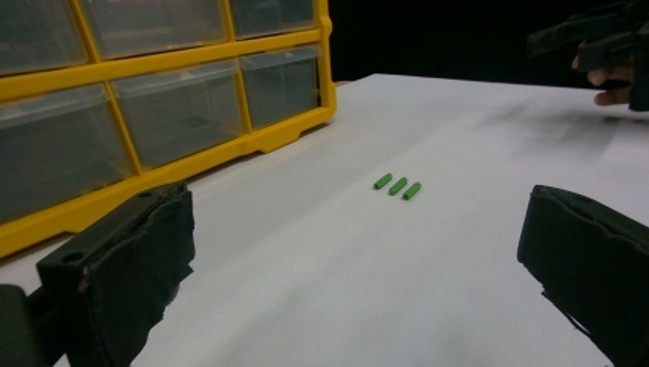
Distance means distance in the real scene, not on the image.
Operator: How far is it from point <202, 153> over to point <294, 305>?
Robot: About 20.4 cm, straight-line.
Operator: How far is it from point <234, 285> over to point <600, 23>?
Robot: About 44.5 cm, straight-line.
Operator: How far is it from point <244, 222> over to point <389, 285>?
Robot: About 12.6 cm, straight-line.
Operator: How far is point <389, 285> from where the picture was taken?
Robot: About 19.4 cm.
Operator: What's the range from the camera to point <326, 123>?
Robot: 46.2 cm or so.
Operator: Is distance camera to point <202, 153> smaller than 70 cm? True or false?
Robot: true
